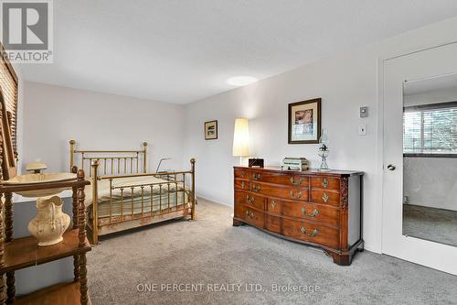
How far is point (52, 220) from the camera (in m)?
1.107
